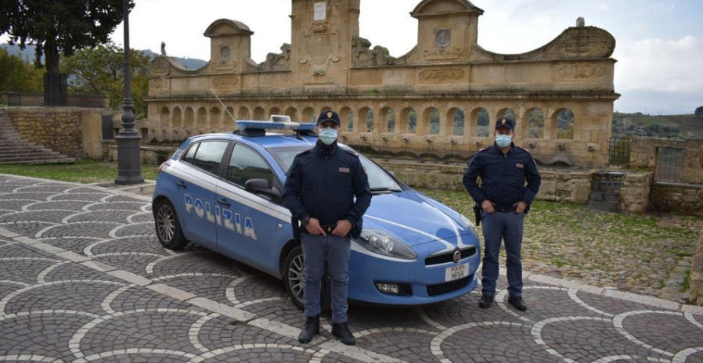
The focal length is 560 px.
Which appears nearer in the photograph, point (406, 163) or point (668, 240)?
point (668, 240)

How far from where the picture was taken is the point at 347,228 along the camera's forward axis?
15.3ft

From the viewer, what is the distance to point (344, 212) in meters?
4.70

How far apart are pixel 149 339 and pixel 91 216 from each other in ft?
20.6

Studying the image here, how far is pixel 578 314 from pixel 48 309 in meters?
5.24

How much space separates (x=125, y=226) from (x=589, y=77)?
1167 centimetres

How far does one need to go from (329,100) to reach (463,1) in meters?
5.55

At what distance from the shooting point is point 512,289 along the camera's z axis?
593cm

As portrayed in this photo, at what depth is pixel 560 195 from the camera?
13.9m

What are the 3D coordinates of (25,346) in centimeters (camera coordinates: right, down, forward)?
(-263, 133, 455)

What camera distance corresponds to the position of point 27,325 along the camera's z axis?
4996 millimetres

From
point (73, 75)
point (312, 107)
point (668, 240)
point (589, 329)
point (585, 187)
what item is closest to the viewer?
point (589, 329)

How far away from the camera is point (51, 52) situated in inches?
1184

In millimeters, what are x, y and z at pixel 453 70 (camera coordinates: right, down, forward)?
(3014, -3269, 16583)

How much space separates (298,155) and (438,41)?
42.4 ft

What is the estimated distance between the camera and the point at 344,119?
20.1 metres

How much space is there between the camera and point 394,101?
17699mm

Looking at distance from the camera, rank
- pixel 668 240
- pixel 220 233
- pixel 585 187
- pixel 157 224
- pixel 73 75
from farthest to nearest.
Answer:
pixel 73 75
pixel 585 187
pixel 668 240
pixel 157 224
pixel 220 233

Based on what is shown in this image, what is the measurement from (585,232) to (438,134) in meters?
7.48

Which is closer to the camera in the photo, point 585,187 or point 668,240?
point 668,240

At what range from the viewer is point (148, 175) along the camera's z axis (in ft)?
58.7

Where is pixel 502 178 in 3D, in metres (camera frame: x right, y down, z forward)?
(1.53, -0.03, 5.71)

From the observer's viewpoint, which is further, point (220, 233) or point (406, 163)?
point (406, 163)
